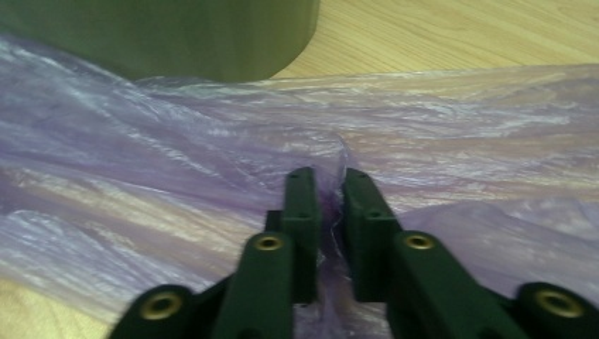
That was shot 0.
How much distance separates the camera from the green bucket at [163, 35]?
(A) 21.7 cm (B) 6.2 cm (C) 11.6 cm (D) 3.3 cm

C

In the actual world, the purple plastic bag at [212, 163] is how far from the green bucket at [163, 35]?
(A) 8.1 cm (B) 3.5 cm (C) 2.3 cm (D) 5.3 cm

D

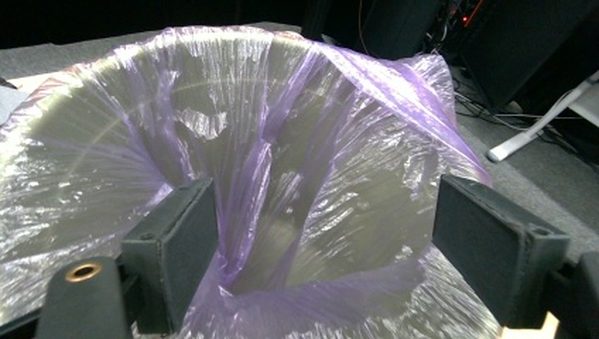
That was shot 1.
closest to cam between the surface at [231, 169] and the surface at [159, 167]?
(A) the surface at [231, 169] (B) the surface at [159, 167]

B

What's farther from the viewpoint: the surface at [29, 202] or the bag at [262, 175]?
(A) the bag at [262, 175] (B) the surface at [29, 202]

A

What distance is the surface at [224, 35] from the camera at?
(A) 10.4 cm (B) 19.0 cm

B

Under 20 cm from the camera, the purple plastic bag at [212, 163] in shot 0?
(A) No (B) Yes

B

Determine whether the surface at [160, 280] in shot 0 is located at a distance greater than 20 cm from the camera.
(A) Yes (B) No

B

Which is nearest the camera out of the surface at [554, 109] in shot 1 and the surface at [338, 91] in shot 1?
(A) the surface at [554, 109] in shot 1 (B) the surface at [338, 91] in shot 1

B

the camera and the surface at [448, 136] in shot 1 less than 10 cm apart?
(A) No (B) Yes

A

